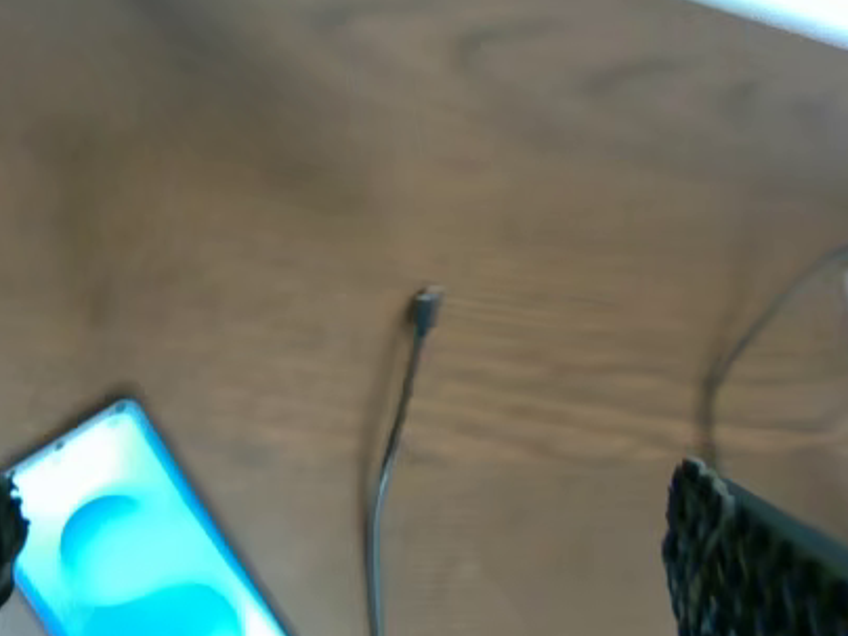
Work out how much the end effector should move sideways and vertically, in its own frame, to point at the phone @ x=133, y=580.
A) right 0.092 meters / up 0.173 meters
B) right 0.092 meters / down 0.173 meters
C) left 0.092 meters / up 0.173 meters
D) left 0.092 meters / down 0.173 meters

D

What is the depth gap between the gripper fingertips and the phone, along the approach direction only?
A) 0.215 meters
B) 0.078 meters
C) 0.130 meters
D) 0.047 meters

C

